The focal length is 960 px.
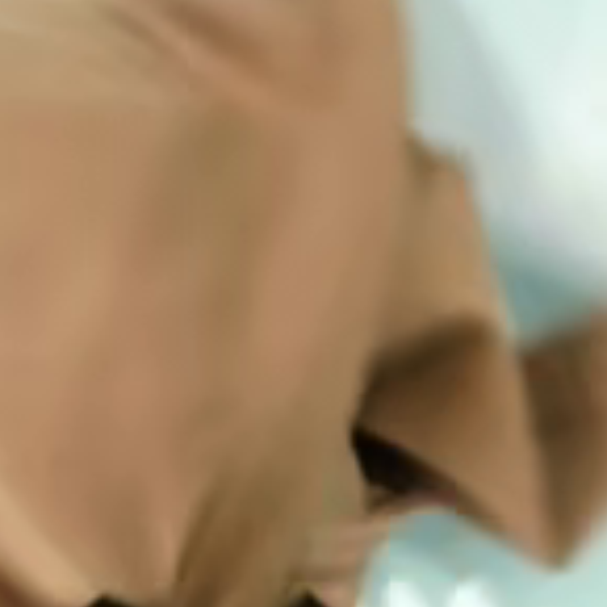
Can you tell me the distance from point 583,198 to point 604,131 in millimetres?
14

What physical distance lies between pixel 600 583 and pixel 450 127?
0.364ft

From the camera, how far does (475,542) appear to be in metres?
0.25

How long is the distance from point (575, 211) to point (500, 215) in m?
0.02

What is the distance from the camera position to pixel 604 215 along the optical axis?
0.21 meters

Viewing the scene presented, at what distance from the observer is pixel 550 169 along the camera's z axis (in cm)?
21.3

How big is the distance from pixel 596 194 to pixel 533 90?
25 mm

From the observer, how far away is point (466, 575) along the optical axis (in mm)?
250

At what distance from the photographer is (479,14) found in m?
0.21

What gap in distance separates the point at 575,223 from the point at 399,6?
6.3cm

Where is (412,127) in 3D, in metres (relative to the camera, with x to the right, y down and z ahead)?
(0.025, -0.040, 0.229)

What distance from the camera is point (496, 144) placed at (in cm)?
21.9

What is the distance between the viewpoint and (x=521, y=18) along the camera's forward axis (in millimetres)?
207

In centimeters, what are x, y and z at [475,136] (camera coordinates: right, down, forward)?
(3.8, -3.7, 22.2)

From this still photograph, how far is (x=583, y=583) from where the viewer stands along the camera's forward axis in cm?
23.1

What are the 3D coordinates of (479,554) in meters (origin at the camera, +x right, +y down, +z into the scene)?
(0.044, 0.064, 0.246)

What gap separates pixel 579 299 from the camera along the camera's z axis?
0.21 metres
